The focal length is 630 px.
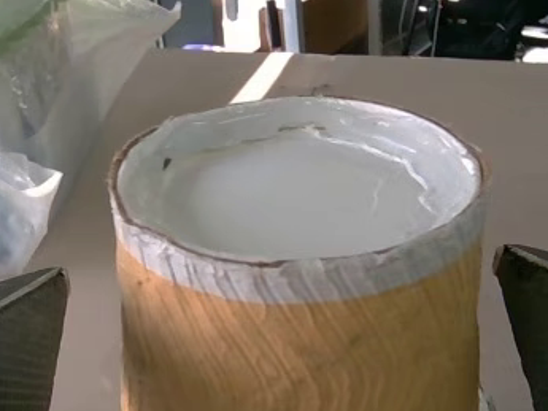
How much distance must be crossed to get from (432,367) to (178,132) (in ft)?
0.19

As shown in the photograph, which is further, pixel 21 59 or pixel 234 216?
pixel 21 59

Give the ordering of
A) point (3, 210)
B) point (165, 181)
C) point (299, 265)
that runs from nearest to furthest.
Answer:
point (299, 265) < point (165, 181) < point (3, 210)

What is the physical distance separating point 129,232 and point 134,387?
0.078 ft

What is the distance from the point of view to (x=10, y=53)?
349 millimetres

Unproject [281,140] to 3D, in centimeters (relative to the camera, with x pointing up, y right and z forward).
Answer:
(1.1, 0.1, 11.2)

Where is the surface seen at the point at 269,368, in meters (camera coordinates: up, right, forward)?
(-0.020, -0.001, 0.075)

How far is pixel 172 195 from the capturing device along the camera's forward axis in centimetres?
9.4

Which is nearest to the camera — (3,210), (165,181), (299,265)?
(299,265)

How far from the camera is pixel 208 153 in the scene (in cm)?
10.9

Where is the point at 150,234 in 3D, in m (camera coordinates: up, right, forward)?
(-0.004, -0.016, 0.081)

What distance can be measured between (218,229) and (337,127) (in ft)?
0.12

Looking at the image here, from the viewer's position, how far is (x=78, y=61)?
45.7cm

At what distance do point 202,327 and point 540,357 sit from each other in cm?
4.8

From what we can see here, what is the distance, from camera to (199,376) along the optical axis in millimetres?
77

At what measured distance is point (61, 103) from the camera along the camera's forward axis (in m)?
0.41

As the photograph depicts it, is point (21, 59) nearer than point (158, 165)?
No

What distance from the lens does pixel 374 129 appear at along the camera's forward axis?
0.359 feet

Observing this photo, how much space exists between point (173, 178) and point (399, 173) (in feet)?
0.12

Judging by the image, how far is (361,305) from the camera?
2.90 inches

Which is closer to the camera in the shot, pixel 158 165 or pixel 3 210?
pixel 158 165

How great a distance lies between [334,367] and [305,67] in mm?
560

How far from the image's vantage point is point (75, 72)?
446 millimetres
